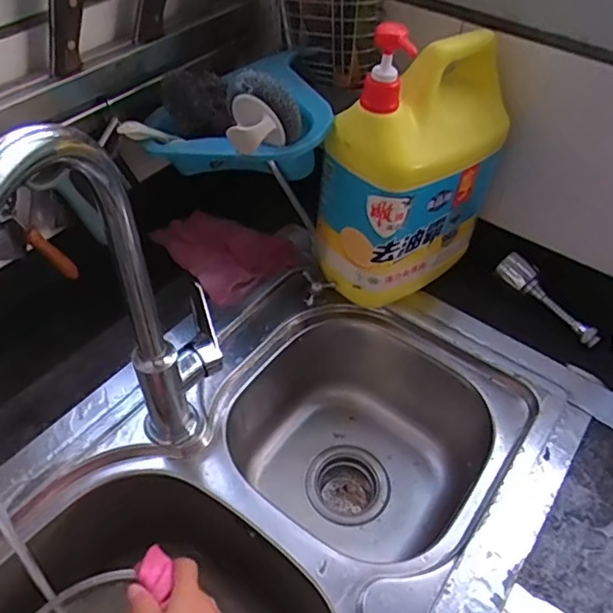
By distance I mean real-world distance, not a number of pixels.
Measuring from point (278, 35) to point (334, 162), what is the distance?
210mm

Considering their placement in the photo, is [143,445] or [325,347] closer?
[143,445]

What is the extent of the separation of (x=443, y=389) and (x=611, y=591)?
0.28 m

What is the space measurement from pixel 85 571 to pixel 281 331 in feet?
1.15

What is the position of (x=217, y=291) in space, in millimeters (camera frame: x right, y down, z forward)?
(-114, -19, 726)

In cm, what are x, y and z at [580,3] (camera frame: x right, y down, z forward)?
(34.0, -37.5, 69.9)

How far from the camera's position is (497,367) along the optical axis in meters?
0.68

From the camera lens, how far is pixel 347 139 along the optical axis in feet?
1.87

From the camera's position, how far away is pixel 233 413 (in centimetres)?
65.9

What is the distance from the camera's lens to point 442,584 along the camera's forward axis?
0.50 meters

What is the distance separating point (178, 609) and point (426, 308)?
0.45 metres

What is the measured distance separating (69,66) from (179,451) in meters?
0.41

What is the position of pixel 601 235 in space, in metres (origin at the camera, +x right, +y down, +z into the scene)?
(0.375, -0.090, 0.716)

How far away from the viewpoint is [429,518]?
2.399 ft

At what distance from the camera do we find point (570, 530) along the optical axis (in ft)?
1.79

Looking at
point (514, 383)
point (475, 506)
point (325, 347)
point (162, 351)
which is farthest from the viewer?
point (325, 347)

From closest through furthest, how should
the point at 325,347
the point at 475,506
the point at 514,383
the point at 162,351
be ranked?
the point at 162,351 < the point at 475,506 < the point at 514,383 < the point at 325,347

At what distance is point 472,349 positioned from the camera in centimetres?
69.6

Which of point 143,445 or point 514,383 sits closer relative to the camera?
point 143,445

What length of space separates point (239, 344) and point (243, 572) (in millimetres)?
263

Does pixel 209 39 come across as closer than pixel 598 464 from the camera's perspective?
No

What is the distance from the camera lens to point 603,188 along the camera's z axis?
639 mm

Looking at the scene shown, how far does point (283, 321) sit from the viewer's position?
2.310 ft
